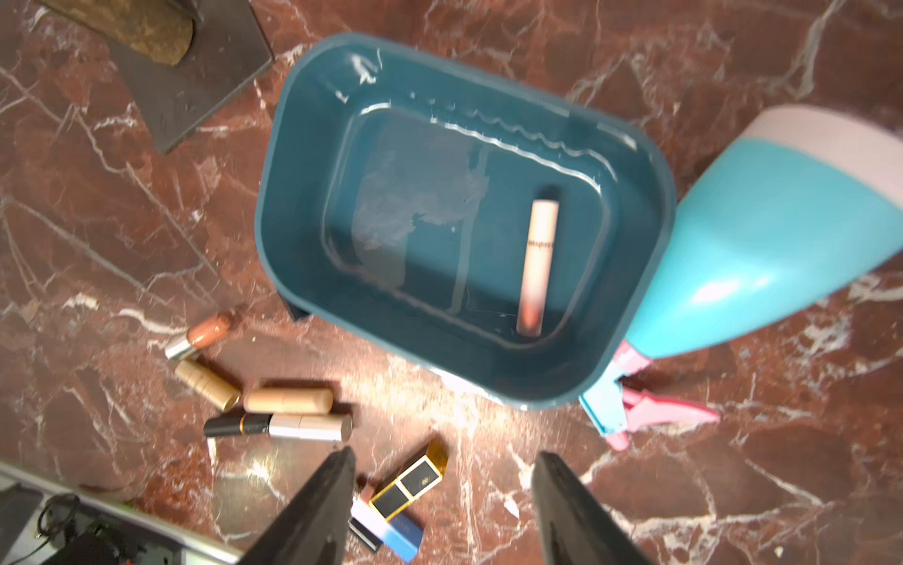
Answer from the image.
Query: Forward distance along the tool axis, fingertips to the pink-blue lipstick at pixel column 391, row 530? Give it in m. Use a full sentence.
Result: The gripper's remaining advance to be level with the pink-blue lipstick at pixel column 391, row 530 is 0.103 meters.
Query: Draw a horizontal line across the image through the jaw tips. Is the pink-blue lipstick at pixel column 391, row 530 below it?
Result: Yes.
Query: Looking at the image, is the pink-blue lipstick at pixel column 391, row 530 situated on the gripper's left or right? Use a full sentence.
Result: Aligning the TCP with the pink-blue lipstick at pixel column 391, row 530 requires a shift to the left.
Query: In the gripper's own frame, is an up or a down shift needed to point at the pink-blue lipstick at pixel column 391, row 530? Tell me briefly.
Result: Go down.
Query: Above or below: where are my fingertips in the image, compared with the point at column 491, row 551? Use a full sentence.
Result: In the image, the fingertips are above the point at column 491, row 551.
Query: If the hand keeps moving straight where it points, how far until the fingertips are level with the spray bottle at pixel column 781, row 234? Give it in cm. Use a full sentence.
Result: The approach depth from the fingertips to the spray bottle at pixel column 781, row 234 is about 8.2 centimeters.
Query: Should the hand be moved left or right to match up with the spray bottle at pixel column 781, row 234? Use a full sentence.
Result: In this image, the spray bottle at pixel column 781, row 234 sits on the gripper's right.
